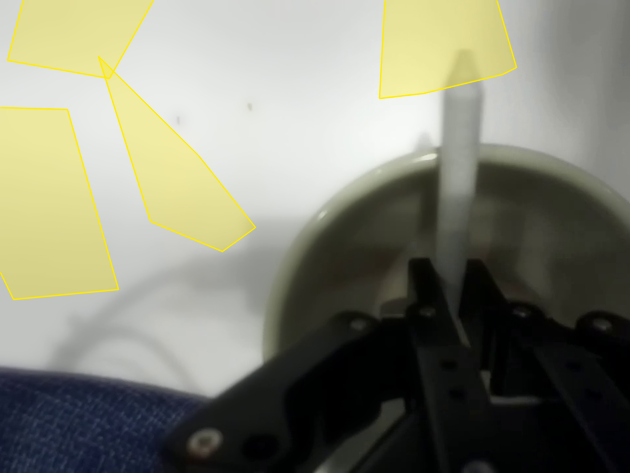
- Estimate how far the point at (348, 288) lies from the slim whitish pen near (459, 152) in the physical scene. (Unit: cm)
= 8.1
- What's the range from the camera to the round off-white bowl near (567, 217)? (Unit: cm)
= 14.5
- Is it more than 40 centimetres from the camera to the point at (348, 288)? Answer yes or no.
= No
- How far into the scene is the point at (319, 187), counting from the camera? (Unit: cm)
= 20.2
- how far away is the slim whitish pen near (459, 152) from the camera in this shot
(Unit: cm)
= 13.3
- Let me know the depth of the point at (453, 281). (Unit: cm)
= 15.0
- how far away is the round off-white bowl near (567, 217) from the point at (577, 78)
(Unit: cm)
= 7.2
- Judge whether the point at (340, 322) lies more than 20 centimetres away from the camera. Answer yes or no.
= No
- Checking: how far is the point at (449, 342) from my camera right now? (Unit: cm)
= 10.5
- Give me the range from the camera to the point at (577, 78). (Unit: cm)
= 18.3
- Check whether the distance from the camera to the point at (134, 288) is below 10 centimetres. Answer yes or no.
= No
